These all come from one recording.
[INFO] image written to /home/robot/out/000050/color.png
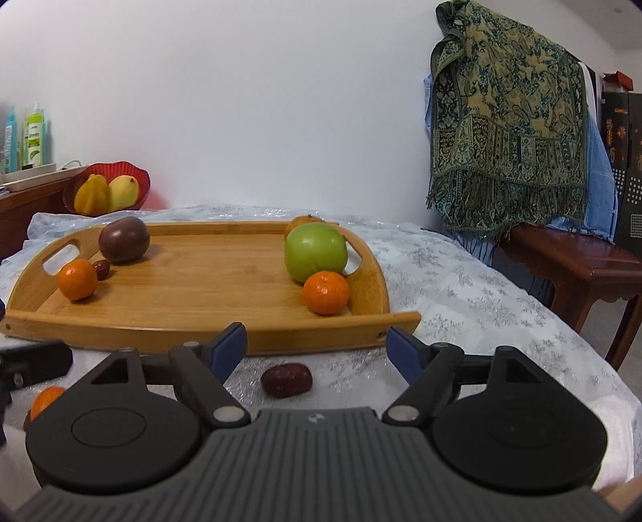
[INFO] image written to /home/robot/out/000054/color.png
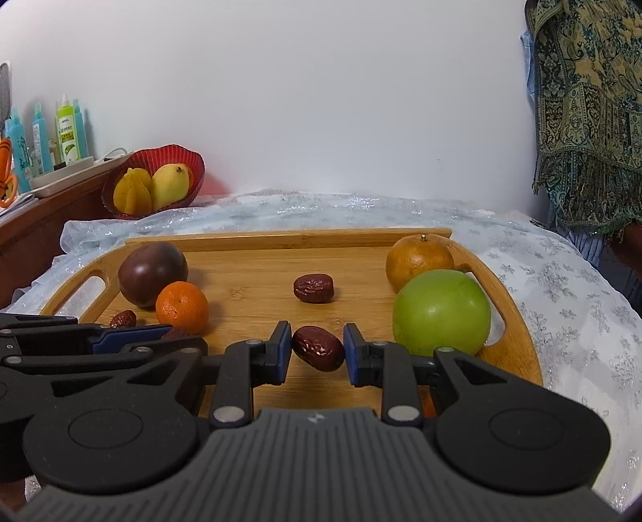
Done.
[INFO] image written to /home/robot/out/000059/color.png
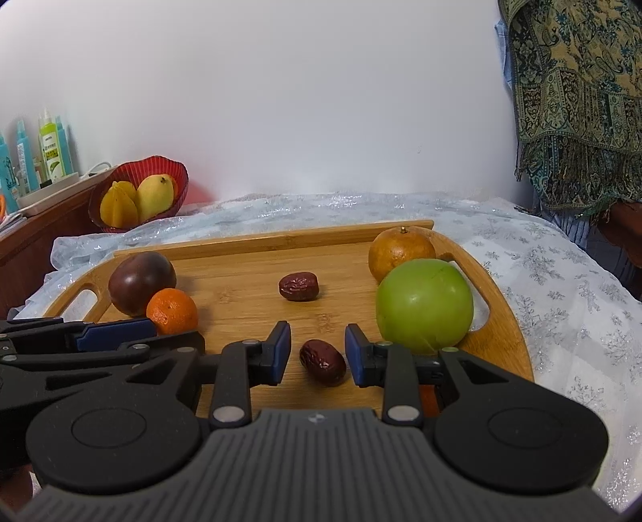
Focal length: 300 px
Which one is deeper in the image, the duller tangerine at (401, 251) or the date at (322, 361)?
the duller tangerine
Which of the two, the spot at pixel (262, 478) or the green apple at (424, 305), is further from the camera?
the green apple at (424, 305)
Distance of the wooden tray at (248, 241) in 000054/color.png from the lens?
31.1cm
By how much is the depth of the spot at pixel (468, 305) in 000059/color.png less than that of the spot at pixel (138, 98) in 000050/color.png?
45.1cm
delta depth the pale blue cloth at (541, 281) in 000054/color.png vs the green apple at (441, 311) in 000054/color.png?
11.0cm
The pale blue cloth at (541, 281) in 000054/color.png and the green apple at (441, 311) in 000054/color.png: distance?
20.7cm
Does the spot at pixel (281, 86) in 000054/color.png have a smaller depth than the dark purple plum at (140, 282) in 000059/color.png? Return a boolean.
false
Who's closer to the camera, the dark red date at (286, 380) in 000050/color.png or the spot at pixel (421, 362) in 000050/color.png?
the spot at pixel (421, 362) in 000050/color.png
